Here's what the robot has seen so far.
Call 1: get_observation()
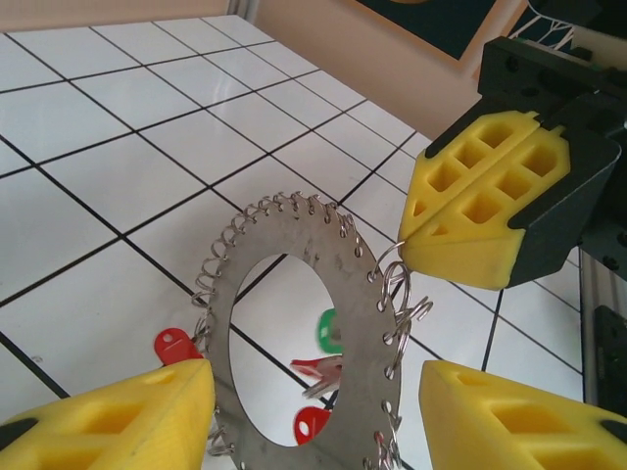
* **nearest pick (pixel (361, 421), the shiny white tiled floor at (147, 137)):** pixel (361, 421)
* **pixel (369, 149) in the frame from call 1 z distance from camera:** 539 mm
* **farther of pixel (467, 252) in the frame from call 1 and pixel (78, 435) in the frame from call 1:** pixel (467, 252) in the frame from call 1
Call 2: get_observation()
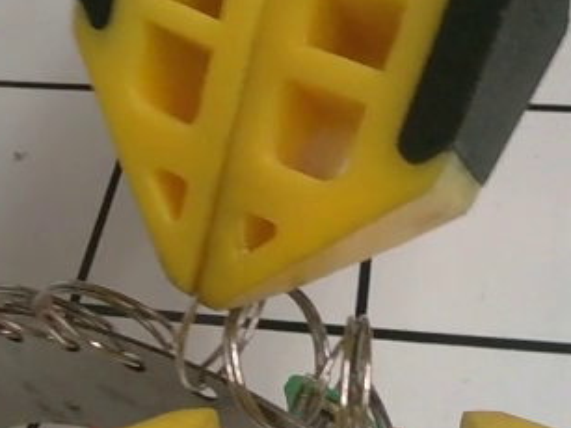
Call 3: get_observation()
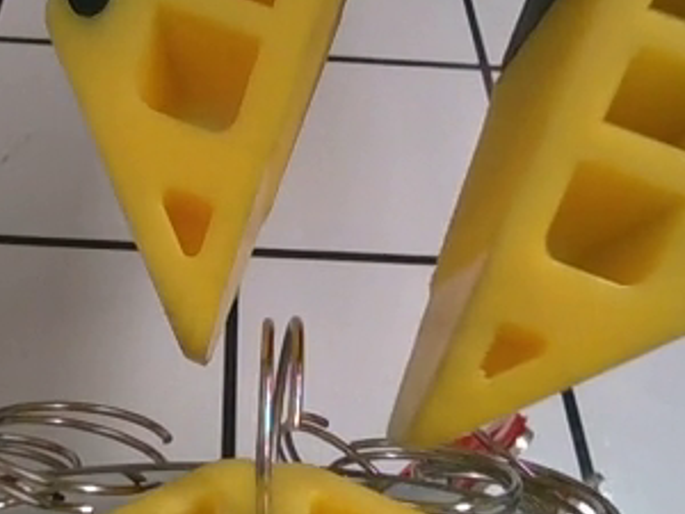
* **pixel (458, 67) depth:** 365 mm
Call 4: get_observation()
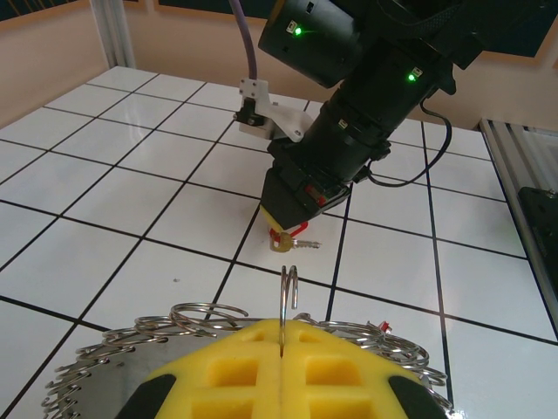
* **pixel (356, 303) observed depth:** 314 mm
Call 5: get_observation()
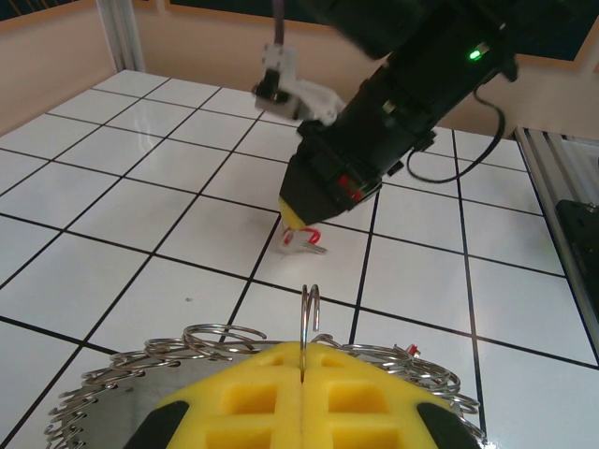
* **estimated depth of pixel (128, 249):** 357 mm
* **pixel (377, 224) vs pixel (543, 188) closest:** pixel (377, 224)
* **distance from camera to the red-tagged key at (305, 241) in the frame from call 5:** 372 mm
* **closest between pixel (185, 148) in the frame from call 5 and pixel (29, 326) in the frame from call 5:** pixel (29, 326) in the frame from call 5
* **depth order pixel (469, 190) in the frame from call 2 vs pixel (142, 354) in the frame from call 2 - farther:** pixel (142, 354) in the frame from call 2
